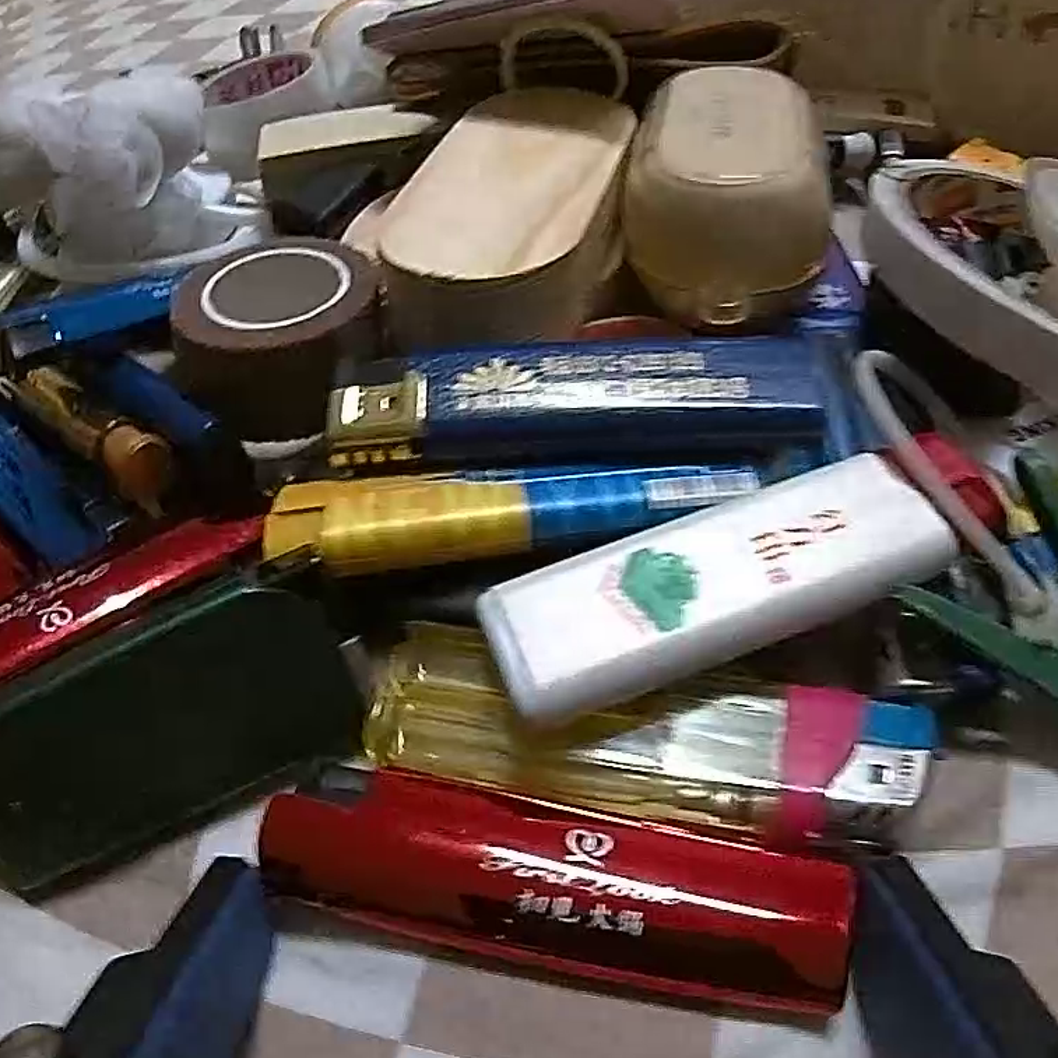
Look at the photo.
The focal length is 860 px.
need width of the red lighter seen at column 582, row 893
The true width of the red lighter seen at column 582, row 893 is 2.1 cm.
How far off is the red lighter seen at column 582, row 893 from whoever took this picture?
The distance from the camera to the red lighter seen at column 582, row 893 is 10.3 cm.
